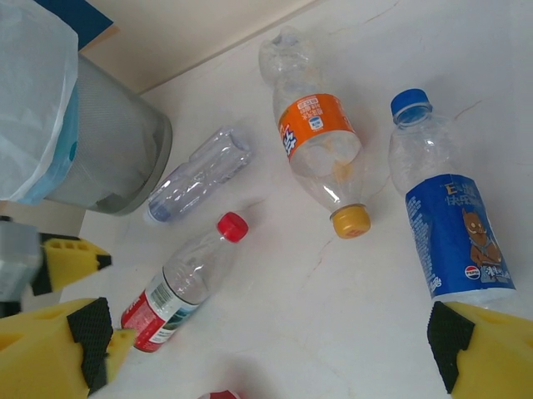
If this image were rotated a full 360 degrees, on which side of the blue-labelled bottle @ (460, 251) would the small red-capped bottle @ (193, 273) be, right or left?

Left

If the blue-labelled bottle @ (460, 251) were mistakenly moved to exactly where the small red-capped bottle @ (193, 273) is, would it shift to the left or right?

Left

